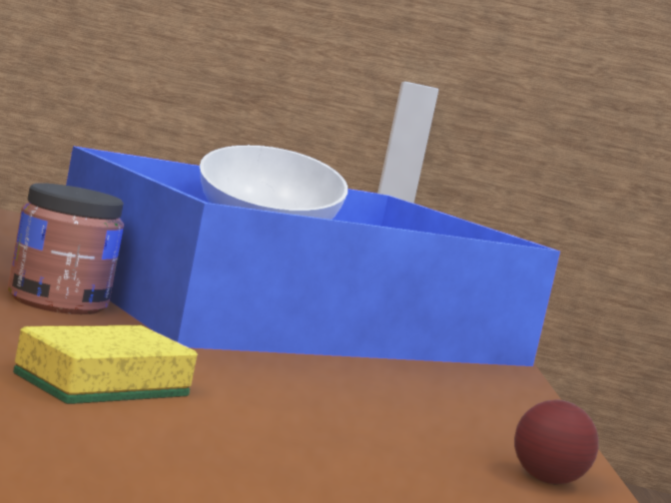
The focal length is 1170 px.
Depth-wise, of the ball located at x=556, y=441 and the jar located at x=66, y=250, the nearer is the ball.
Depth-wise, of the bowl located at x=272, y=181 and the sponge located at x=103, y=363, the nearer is the sponge.
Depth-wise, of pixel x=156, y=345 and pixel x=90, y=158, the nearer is pixel x=156, y=345.
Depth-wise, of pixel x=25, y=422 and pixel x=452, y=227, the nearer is pixel x=25, y=422.
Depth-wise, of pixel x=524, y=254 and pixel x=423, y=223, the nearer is pixel x=524, y=254.
